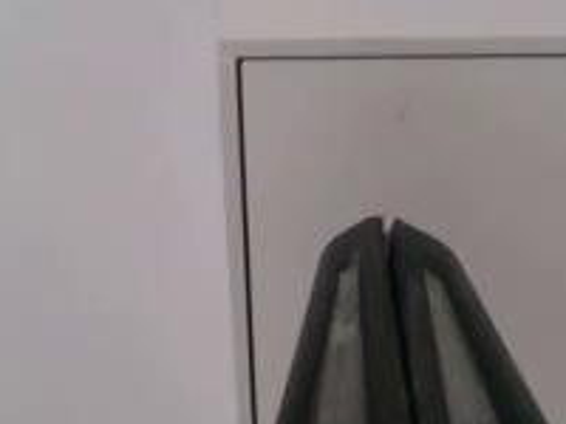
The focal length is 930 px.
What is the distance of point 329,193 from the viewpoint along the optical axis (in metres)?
0.499

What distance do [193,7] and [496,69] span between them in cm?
33.3

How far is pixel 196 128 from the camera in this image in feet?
2.595

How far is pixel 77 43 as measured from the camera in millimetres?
752

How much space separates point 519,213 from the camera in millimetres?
519

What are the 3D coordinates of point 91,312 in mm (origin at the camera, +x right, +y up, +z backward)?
(-188, -100, -913)

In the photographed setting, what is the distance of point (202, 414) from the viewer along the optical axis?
1.006 m

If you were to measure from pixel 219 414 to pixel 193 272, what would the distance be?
0.198m

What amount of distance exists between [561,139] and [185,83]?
0.365 m

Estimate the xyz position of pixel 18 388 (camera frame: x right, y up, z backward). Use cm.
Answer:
(-28.0, -18.8, -97.5)

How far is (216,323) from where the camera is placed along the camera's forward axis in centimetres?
92.2

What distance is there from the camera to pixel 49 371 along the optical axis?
959mm

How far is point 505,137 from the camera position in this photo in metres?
0.489

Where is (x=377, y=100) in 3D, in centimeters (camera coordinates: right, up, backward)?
(4.8, 5.5, -47.0)

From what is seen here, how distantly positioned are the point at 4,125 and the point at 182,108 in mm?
150

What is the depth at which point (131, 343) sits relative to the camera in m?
0.941

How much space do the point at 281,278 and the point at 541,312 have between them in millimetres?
167
